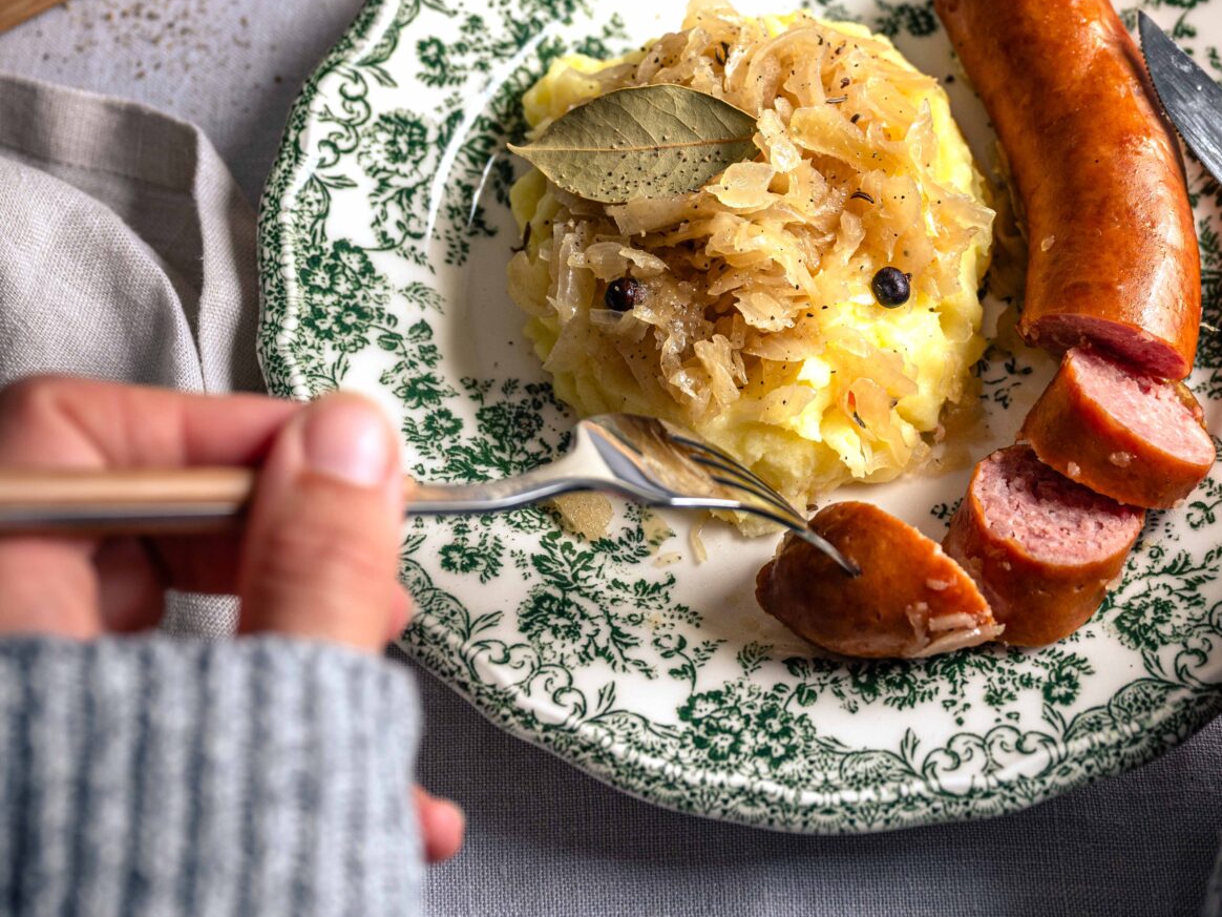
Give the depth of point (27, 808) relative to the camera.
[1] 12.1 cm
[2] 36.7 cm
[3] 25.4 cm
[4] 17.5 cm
[2]
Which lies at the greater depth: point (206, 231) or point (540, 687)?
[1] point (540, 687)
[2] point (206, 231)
[2]
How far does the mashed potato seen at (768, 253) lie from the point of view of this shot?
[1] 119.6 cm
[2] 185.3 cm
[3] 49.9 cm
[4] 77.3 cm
[3]
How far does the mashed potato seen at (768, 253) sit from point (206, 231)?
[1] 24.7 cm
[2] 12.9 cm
[2]
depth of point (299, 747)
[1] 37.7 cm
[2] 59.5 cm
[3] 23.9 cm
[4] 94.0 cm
[1]
